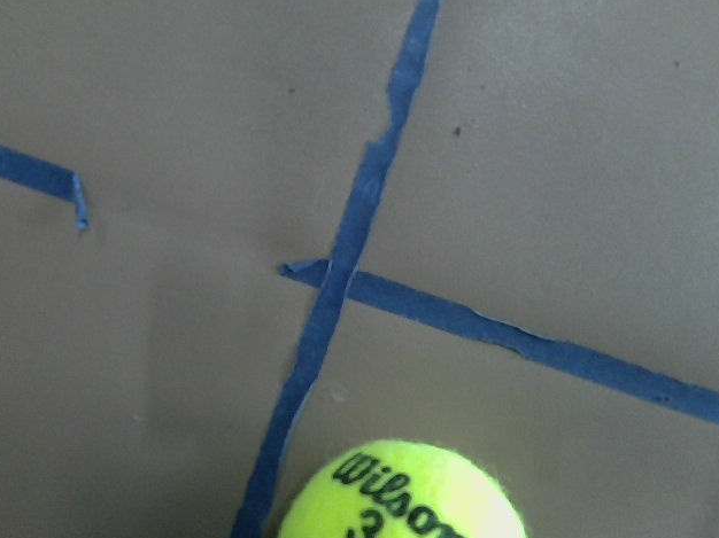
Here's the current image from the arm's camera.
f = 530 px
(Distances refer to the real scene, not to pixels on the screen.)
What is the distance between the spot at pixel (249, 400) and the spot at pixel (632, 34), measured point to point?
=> About 17.2 centimetres.
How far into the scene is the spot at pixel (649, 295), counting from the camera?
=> About 17.3 centimetres.
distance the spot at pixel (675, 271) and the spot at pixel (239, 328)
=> About 14.4 centimetres.
